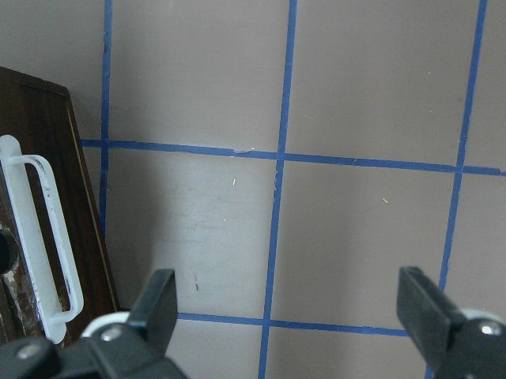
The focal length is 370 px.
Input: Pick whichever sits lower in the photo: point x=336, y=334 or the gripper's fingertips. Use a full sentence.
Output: Point x=336, y=334 is lower in the photo.
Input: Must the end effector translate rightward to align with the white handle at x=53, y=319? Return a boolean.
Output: false
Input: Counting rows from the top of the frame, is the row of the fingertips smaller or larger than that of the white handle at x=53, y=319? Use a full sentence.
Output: The row number is smaller for the fingertips.
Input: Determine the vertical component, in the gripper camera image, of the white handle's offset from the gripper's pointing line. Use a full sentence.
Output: The TCP, moving up or down in the tool frame to center on the white handle, needs to go 4.9 inches down.
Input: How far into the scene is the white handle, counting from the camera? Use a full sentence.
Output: The white handle lies at roughly 13.8 inches from the camera.
